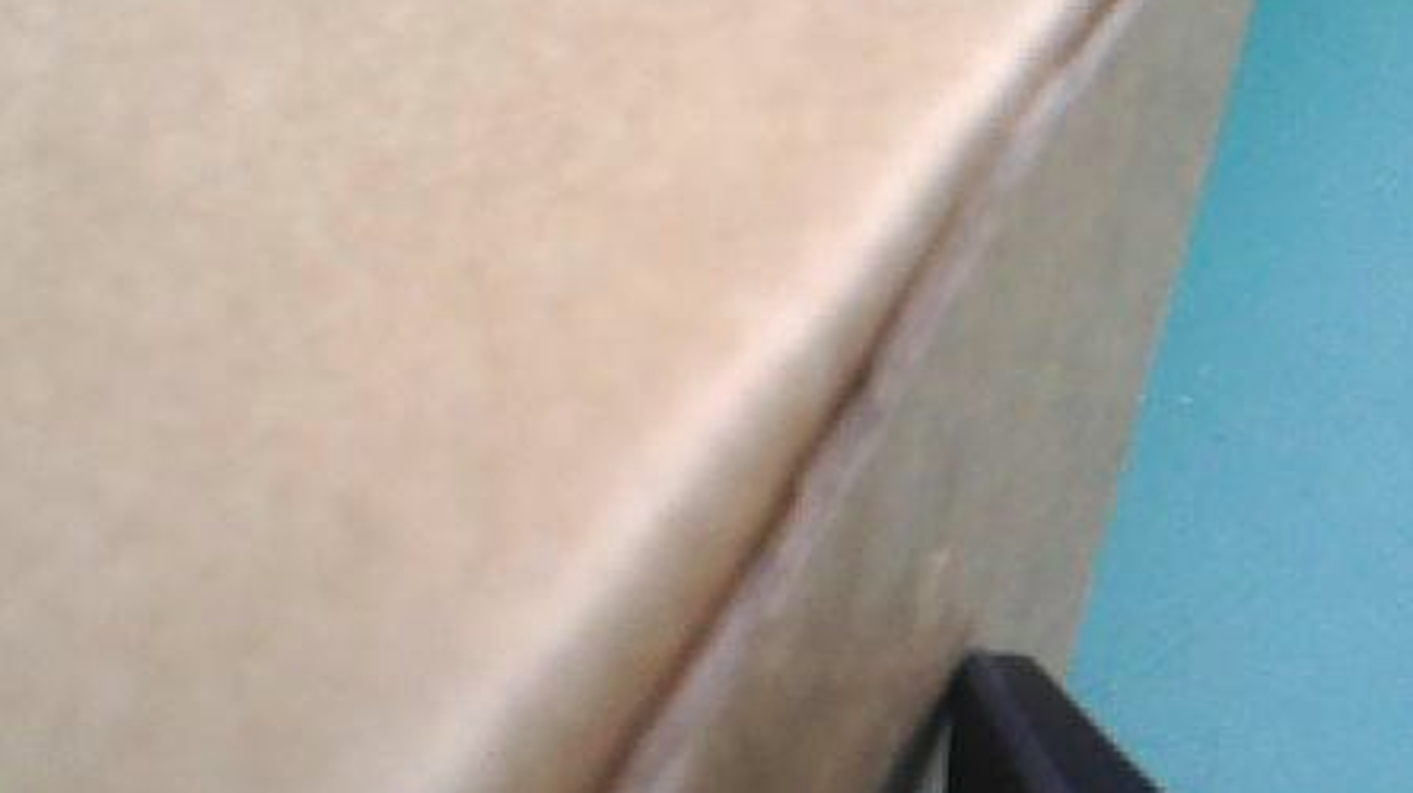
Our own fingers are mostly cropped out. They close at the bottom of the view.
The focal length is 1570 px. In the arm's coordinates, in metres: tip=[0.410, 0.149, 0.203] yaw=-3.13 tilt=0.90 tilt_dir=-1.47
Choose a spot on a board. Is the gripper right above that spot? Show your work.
Board: at (332, 294)
Spot straight below the gripper: (724, 760)
Gap right in the image ≈ -0.012 m
Gap up in the image ≈ 0.002 m
Image right, in the arm's axes = (cos(yaw), sin(yaw)) = (cos(-3.13), sin(-3.13)) = (-1.000, -0.012)
Image up, in the arm's axes = (-sin(yaw), cos(yaw)) = (0.012, -1.000)
Move = gap right × image right + gap up × image up = -0.012 × (-1.000, -0.012) + 0.002 × (0.012, -1.000) = (0.012, -0.002) m
Target = tip + move = (0.410, 0.149) + (0.012, -0.002) = (0.422, 0.147) m
Distance to move = √(0.012² + (-0.002)²) = 0.012 m
Lined up (within 0.02 m)? 0.012 < 0.02, so yes
